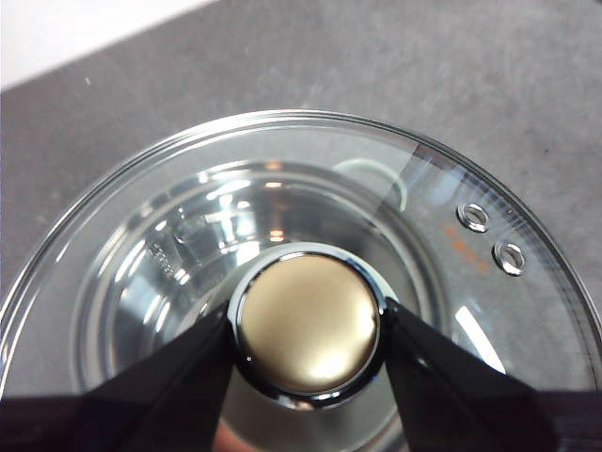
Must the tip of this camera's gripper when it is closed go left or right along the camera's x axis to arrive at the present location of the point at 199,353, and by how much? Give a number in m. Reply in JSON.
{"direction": "left", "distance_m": 0.024}

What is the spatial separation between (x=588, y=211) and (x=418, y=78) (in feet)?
0.900

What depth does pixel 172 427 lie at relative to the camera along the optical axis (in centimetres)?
8.3

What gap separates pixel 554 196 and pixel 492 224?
35.2 centimetres

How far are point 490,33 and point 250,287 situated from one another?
0.696 m

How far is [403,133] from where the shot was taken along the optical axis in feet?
0.724

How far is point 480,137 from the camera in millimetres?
541

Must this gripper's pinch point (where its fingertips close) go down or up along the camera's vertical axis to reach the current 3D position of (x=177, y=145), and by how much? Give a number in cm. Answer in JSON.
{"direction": "up", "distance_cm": 6.6}

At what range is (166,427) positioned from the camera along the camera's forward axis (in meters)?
0.080

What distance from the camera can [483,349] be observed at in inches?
7.46

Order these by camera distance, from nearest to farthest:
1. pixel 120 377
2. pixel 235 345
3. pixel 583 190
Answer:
pixel 120 377
pixel 235 345
pixel 583 190

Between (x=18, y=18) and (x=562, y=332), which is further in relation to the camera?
(x=18, y=18)

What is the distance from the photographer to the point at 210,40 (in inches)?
24.78

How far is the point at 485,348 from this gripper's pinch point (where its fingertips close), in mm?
102

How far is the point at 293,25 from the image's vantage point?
0.656 meters

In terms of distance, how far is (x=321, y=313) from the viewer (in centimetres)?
10.9

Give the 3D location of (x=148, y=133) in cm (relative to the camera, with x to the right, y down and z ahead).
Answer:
(-19.6, -11.5, 52.6)

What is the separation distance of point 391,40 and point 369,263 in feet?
1.743

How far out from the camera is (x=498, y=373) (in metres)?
0.086

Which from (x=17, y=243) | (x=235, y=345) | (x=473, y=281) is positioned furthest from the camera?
(x=17, y=243)

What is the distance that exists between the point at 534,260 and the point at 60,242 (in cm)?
21.0

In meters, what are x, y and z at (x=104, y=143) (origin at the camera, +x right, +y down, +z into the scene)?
(-0.243, -0.100, 0.515)

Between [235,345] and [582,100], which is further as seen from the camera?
[582,100]

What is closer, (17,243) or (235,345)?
(235,345)

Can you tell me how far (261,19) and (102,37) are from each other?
230mm

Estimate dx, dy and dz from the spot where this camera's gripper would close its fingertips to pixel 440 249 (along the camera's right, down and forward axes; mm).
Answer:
(65, -16, 76)

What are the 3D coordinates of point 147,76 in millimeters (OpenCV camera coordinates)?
(-218, -204, 583)
